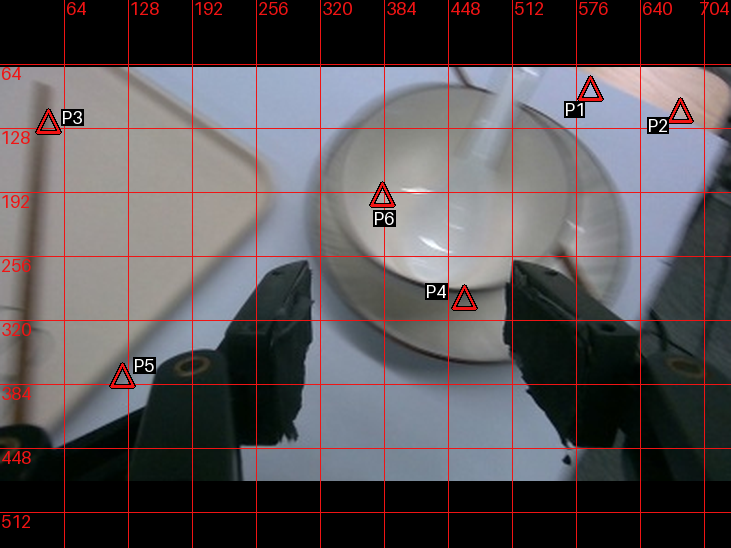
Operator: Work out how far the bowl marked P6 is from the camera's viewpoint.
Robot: Approximately 8.3 inches.
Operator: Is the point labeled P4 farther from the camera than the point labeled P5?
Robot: Nope.
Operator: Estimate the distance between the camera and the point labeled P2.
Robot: Approximately 12.8 inches.
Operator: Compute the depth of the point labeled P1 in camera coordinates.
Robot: Approximately 12.3 inches.
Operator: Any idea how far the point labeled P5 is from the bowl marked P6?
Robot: Approximately 6.9 inches.
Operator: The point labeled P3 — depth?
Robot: Approximately 11.4 inches.
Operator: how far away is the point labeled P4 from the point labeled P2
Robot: Approximately 12.0 inches.
